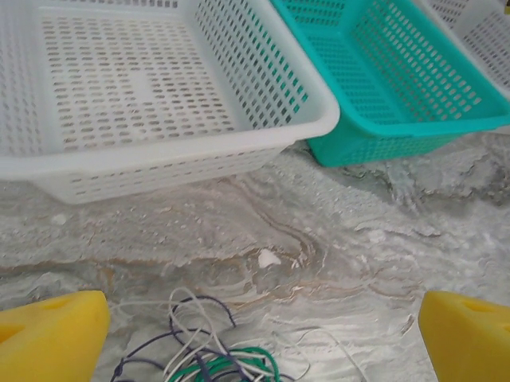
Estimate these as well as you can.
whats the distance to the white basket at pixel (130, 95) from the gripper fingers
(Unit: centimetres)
approx. 31.4 cm
